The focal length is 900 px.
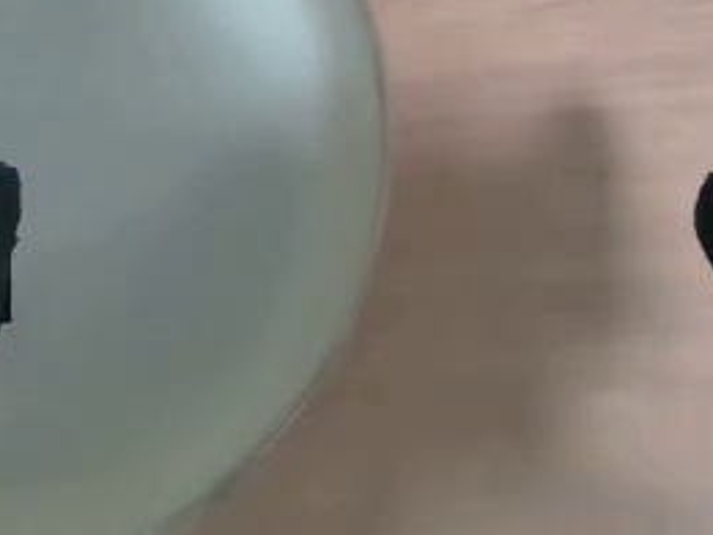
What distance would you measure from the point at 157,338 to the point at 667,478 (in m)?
0.087

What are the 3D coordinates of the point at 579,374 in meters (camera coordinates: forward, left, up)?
(0.152, -0.036, -0.017)

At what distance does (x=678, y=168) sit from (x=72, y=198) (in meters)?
0.110

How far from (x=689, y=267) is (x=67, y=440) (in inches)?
4.34

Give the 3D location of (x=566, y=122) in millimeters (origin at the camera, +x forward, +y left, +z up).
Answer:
(163, -37, 26)

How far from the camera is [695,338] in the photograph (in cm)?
15.2

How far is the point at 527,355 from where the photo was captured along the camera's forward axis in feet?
0.503

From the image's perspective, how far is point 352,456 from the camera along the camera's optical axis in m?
0.152

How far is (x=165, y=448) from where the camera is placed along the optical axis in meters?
0.154

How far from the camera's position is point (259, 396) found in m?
0.155

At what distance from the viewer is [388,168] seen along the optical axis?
162 millimetres

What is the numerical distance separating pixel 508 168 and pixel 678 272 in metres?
0.033

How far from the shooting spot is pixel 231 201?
164 mm

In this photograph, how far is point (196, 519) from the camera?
5.97 inches

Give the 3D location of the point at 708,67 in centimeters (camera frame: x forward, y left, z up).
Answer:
(16.3, -6.3, 3.6)

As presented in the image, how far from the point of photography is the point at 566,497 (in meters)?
0.147
